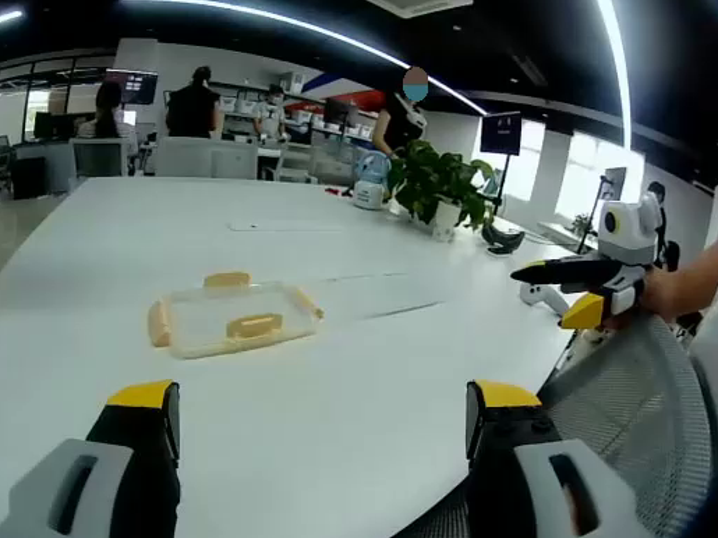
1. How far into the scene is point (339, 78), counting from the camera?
Looks like 553.6 centimeters.
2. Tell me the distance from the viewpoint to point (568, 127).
It's about 425.0 centimeters away.
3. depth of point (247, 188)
It's 97.1 centimeters away.
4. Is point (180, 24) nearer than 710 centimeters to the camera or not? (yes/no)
Yes
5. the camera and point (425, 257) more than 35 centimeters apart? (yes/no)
Yes
